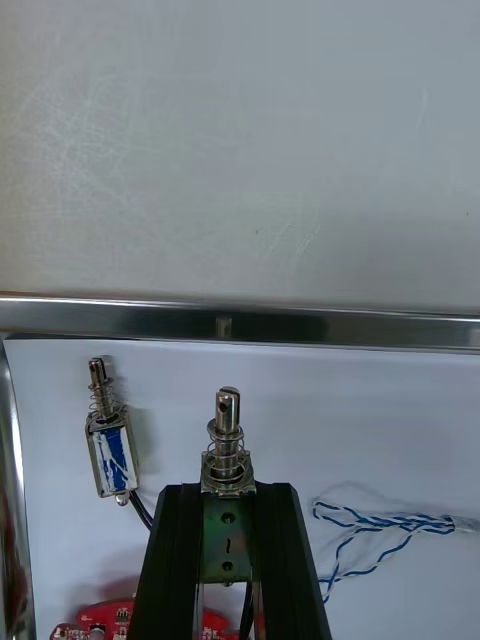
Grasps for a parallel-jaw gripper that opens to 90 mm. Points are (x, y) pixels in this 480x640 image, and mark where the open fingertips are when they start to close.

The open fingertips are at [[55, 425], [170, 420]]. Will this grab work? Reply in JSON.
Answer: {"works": true}

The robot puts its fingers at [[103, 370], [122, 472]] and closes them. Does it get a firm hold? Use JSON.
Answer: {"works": false, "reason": "too_narrow"}

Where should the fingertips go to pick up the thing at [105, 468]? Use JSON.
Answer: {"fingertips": [[63, 427], [159, 412]]}

